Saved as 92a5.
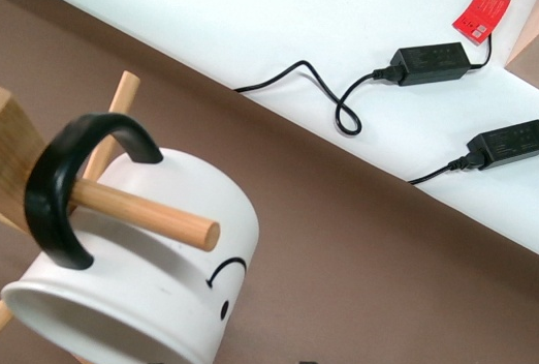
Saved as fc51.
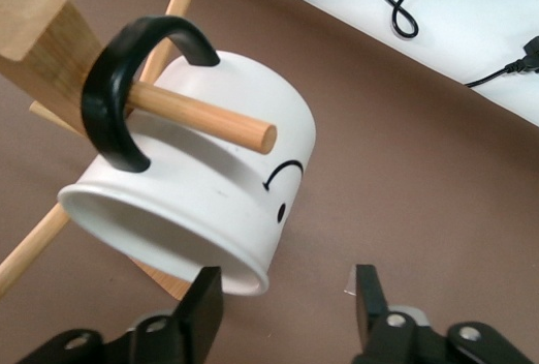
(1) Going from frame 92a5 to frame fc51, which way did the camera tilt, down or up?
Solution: Down
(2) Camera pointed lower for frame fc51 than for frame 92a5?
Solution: Yes
